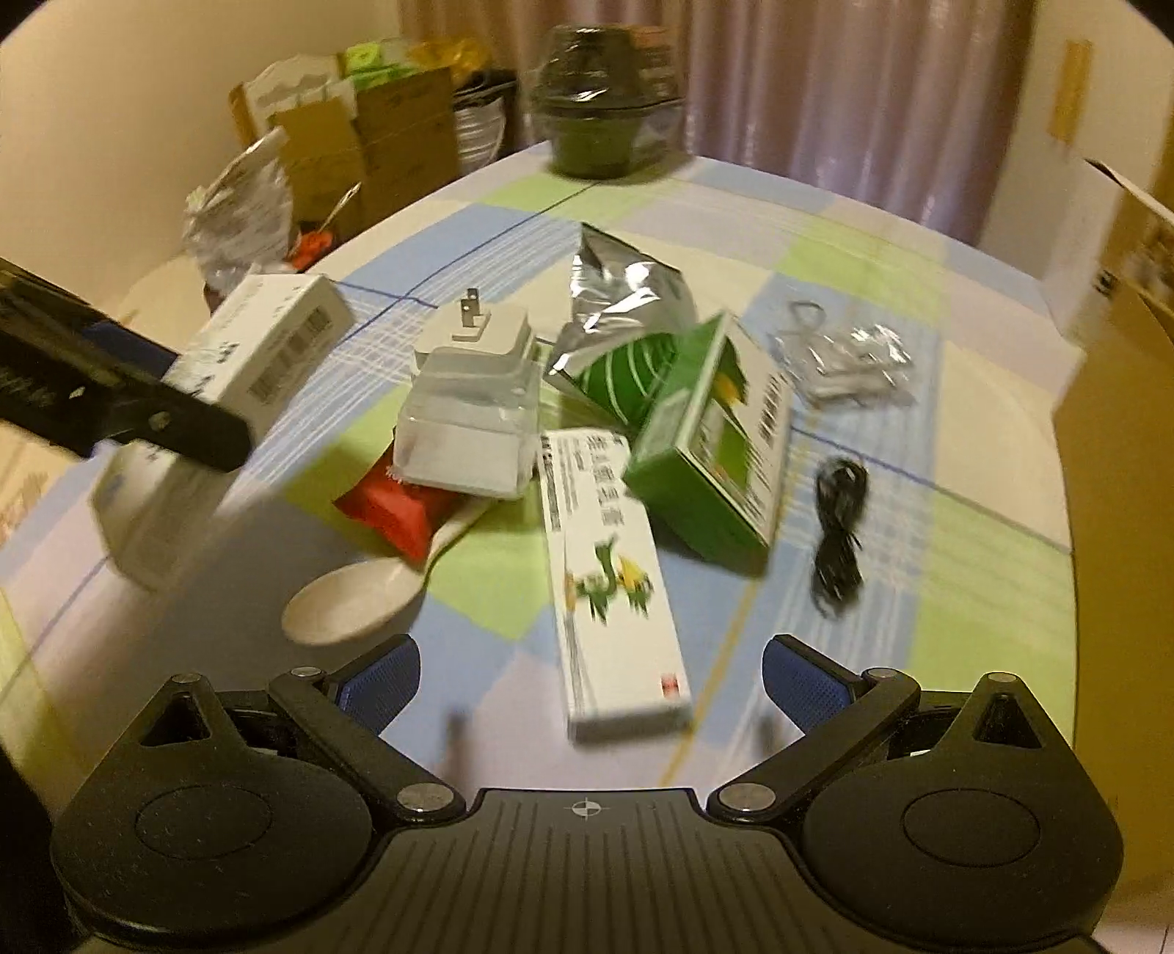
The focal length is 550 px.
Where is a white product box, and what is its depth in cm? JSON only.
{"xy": [625, 684], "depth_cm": 16.4}
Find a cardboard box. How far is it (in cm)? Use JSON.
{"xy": [711, 445], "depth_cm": 19.9}
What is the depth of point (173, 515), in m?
0.137
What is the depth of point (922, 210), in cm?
109.4
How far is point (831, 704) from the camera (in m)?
0.094
